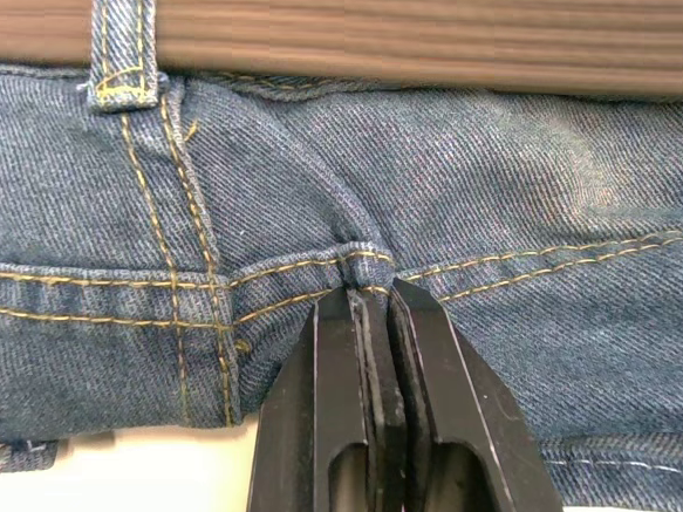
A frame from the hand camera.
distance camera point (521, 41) about 103 mm
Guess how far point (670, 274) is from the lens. about 98 mm
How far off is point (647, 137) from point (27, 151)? about 140 mm
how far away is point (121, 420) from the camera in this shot about 97 mm
